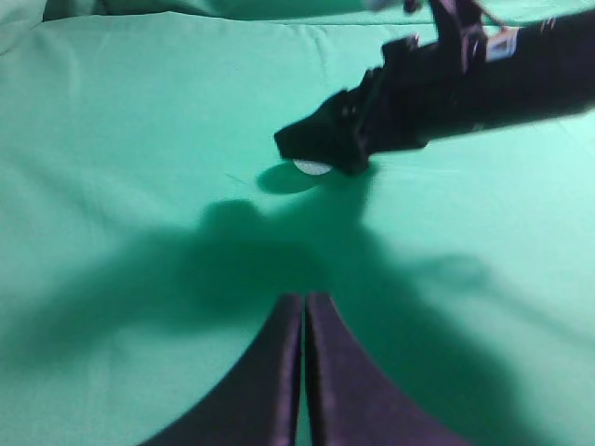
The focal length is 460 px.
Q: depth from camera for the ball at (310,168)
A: About 36.1 centimeters
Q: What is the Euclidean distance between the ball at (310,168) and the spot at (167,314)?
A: About 15.3 centimeters
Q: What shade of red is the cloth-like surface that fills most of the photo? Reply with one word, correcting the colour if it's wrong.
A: Green
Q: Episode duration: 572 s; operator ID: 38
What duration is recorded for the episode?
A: 572 s
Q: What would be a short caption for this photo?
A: Black gripper over a white object
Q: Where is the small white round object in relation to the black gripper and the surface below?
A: It is on the surface, partly hidden under the black gripper.
